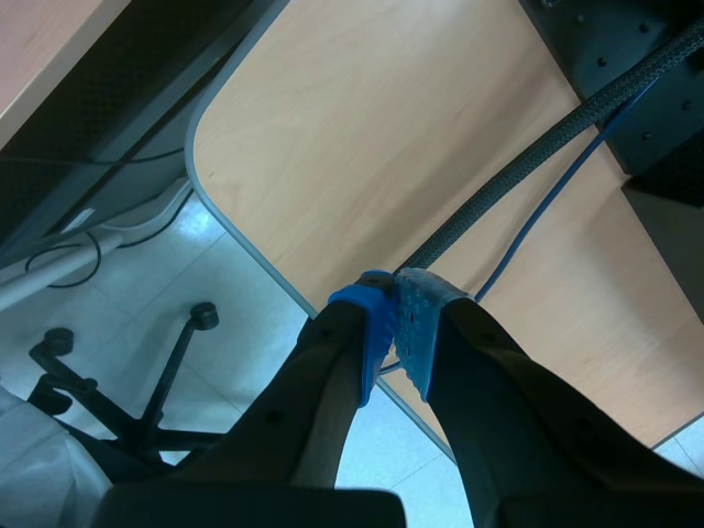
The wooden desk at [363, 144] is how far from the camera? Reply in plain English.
The distance from the camera to the wooden desk at [363, 144] is 11.3 inches.
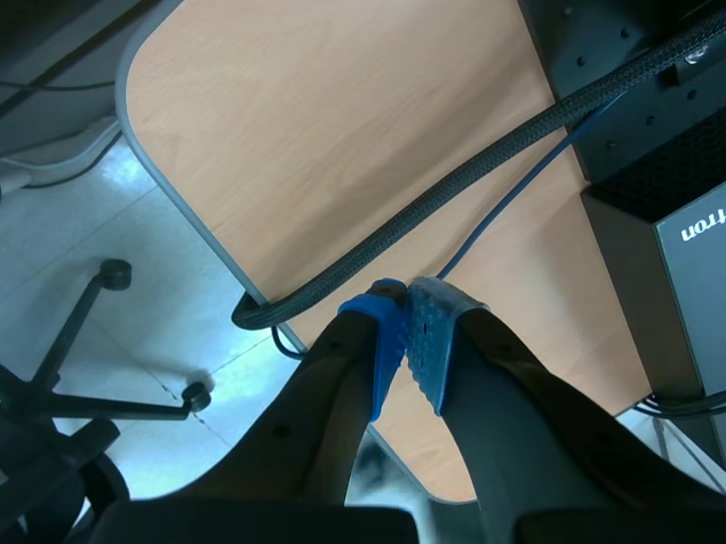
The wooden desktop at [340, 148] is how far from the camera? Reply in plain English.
The distance from the camera to the wooden desktop at [340, 148] is 11.1 inches.
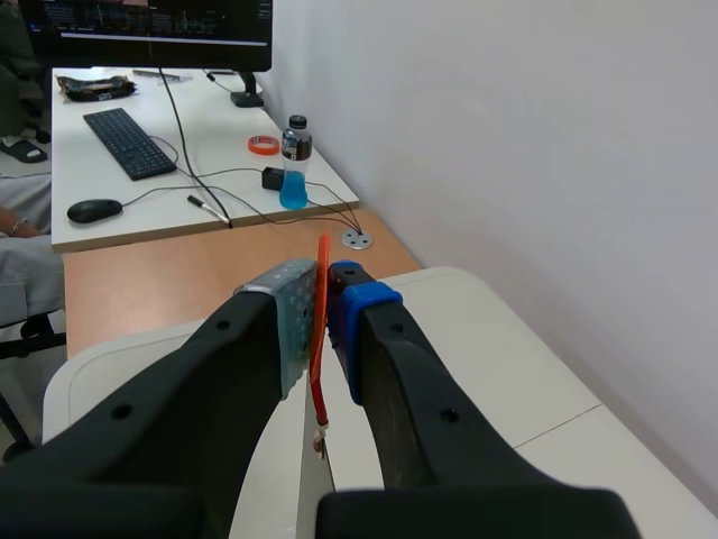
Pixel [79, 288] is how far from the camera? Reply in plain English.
The distance from the camera to pixel [79, 288] is 30.9 inches.
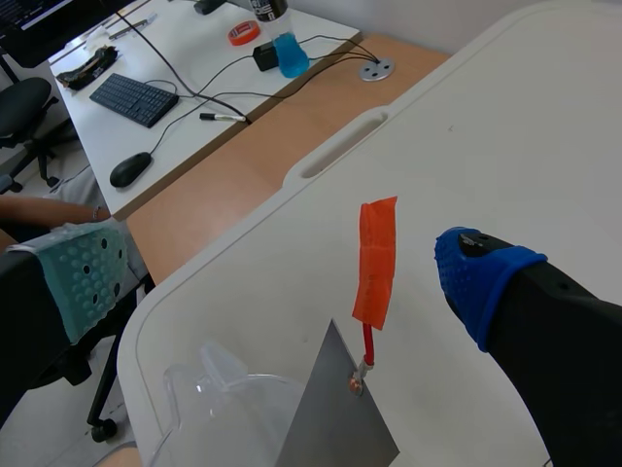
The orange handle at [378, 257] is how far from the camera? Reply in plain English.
The distance from the camera to the orange handle at [378, 257] is 4.1 inches.
